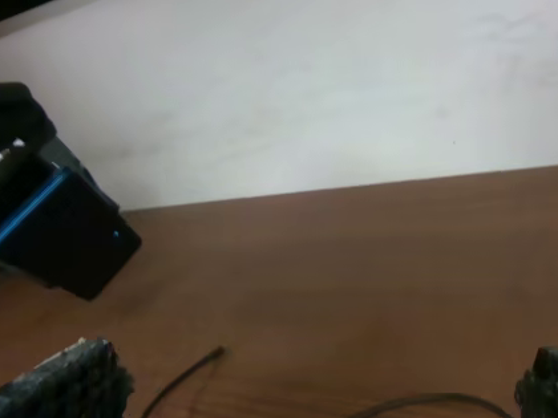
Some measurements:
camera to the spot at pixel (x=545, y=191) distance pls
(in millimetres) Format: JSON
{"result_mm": 500}
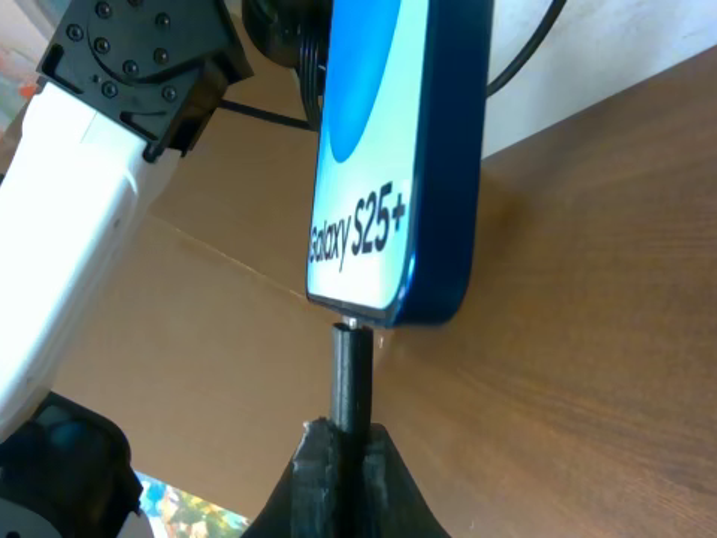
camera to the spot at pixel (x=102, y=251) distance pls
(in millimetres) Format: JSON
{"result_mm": 241}
